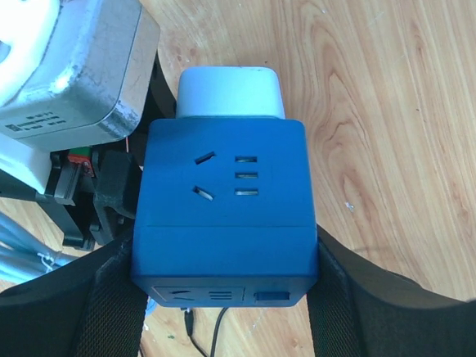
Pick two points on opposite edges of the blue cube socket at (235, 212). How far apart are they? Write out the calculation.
Real size ≈ 5.7 cm
Endpoints: (137, 212), (313, 212)
Size in pixels = 313 − 137 = 176 px
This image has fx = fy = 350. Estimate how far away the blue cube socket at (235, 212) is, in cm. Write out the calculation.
Depth = focal length × real size ÷ size in pixels = 350 × 5.7 ÷ 176 = 11.3 cm
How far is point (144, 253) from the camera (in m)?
0.11
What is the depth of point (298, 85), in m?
0.28
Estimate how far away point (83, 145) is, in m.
0.10
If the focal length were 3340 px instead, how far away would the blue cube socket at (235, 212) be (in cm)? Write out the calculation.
Depth = focal length × real size ÷ size in pixels = 3340 × 5.7 ÷ 176 = 108.2 cm
